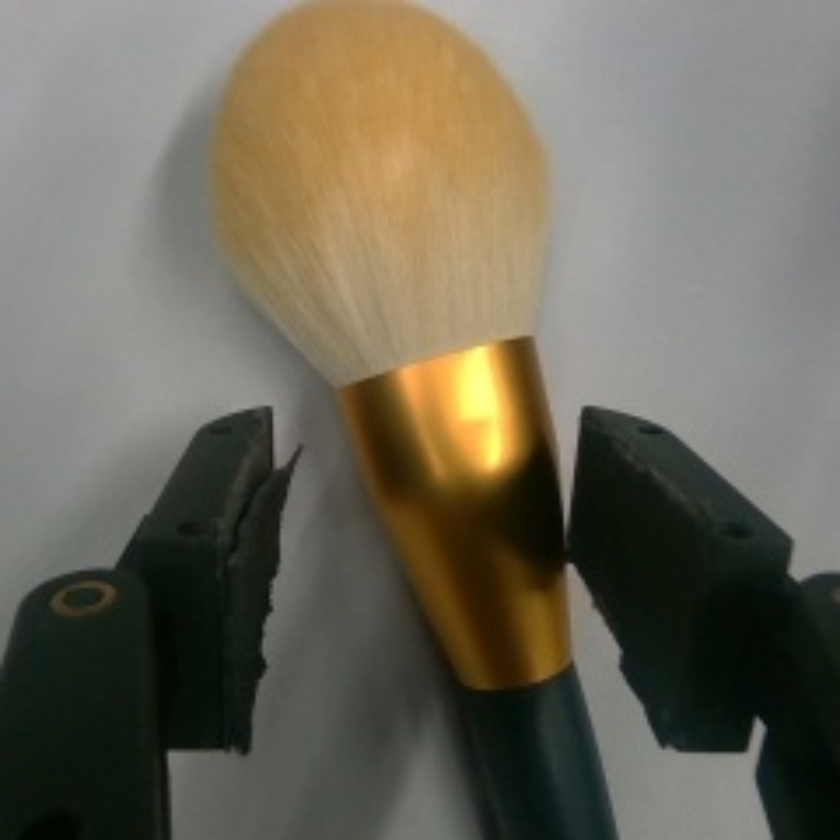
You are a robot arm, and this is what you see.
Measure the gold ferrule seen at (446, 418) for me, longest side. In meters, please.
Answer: 0.040 metres
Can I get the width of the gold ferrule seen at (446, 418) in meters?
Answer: 0.020 metres
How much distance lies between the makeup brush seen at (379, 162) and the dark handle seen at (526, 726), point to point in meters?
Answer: 0.067 metres
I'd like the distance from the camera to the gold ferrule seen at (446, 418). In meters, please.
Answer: 0.087 metres
